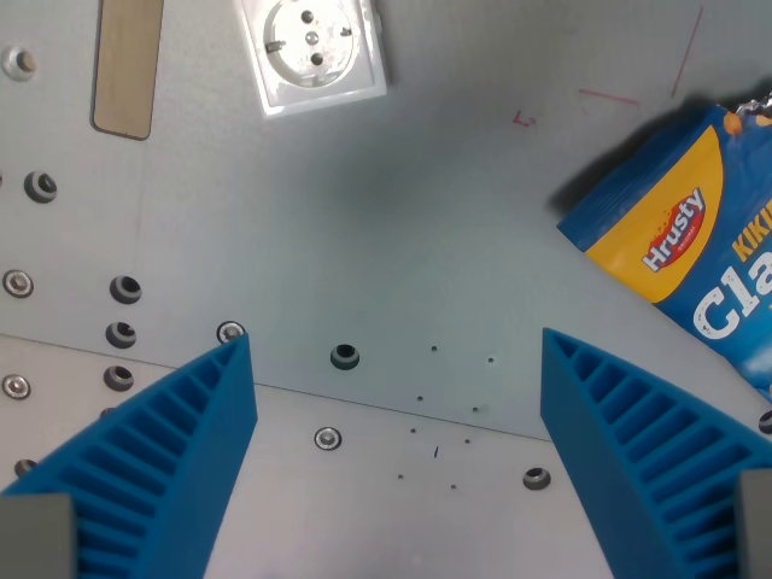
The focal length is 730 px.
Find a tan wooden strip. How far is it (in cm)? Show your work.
Location: (124, 60)
Edge pixels: (94, 64), (155, 71)
Size in pixels = sqrt((155 - 94)**2 + (71 - 64)**2) = 61 px
Actual size ~ 3.2 cm
Distance from the camera = focal length * actual size / size in pixels = 730 * 3.2 / 61 = 38.3 cm
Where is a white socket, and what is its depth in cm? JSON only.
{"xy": [313, 47], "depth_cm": 35.0}
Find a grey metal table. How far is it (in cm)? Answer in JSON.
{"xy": [398, 205], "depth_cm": 41.6}
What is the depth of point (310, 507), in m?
0.50
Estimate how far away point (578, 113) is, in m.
0.40
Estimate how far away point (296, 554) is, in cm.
51.1
